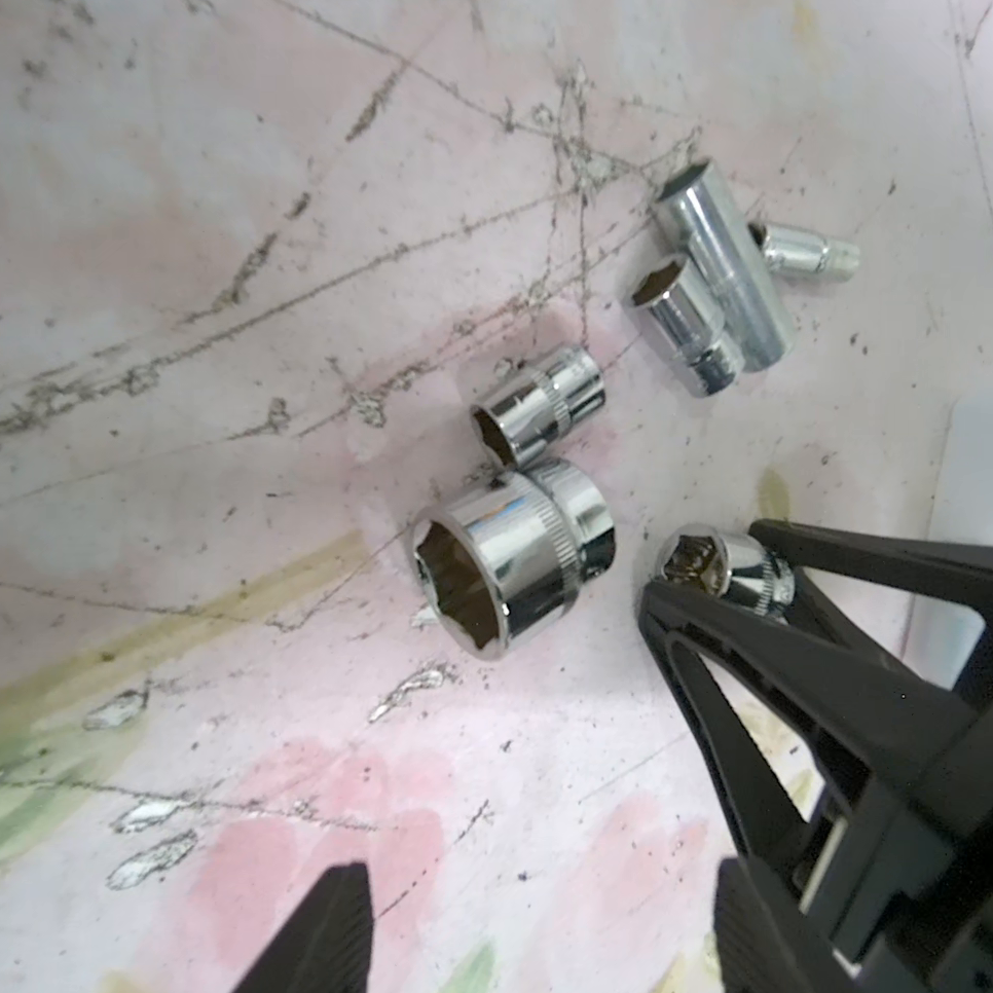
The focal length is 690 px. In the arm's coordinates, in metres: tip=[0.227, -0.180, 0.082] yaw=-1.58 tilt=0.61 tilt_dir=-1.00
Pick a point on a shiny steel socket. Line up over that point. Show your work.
Shiny steel socket: pixel (511, 546)
Where the gripper would land: (387, 715)
Gap right in the image ≈ 0.015 m
Gap up in the image ≈ 0.039 m
Image right, in the arm's axes = (cos(yaw), sin(yaw)) = (cos(-1.58), sin(-1.58)) = (-0.009, -1.000)
Image up, in the arm's axes = (-sin(yaw), cos(yaw)) = (1.000, -0.009)
Move = gap right × image right + gap up × image up = 0.015 × (-0.009, -1.000) + 0.039 × (1.000, -0.009) = (0.039, -0.015) m
Goal = tip + move = (0.227, -0.180) + (0.039, -0.015) = (0.266, -0.195) m
Distance to move = √(0.039² + (-0.015)²) = 0.042 m
Already lined up (within 0.02 m)? 0.042 ≥ 0.02, so no
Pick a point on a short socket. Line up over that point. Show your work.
Short socket: pixel (710, 559)
Where the gripper would land: (387, 715)
Gap right in the image ≈ 0.086 m
Gap up in the image ≈ 0.025 m
Image right, in the arm's axes = (cos(yaw), sin(yaw)) = (cos(-1.58), sin(-1.58)) = (-0.009, -1.000)
Image up, in the arm's axes = (-sin(yaw), cos(yaw)) = (1.000, -0.009)
Move = gap right × image right + gap up × image up = 0.086 × (-0.009, -1.000) + 0.025 × (1.000, -0.009) = (0.024, -0.086) m
Goal = tip + move = (0.227, -0.180) + (0.024, -0.086) = (0.251, -0.266) m
Distance to move = √(0.024² + (-0.086)²) = 0.089 m
Already lined up (within 0.02 m)? 0.089 ≥ 0.02, so no
